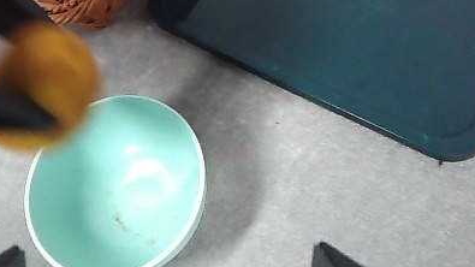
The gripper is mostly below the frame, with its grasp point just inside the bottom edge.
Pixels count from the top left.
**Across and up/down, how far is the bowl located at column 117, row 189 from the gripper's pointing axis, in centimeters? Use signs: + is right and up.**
-3.8, -11.1

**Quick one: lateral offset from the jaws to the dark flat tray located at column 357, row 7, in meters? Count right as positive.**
0.135

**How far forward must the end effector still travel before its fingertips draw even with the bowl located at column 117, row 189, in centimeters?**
25.0

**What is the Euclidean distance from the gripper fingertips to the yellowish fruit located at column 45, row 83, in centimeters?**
13.1

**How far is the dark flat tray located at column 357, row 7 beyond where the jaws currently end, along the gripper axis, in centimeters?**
28.9

